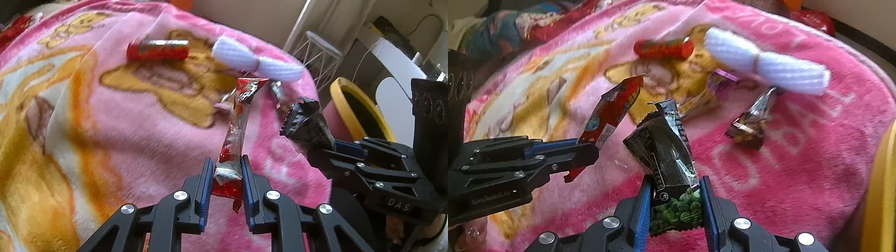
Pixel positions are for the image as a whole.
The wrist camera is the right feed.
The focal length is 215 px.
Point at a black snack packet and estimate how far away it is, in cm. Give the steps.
Location: (668, 144)
Edges: (637, 160), (689, 143)
Apparent size = sqrt((689 - 637)^2 + (160 - 143)^2) = 55 px
Physical size: about 2.9 cm
Depth = focal length * physical size / apparent size = 215 * 2.9 / 55 = 11.3 cm
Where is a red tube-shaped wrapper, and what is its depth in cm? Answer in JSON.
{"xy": [663, 47], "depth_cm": 29.0}
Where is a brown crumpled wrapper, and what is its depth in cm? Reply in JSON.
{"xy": [751, 120], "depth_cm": 17.4}
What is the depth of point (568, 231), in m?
0.160
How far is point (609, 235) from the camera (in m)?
0.071
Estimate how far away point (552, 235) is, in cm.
6.4
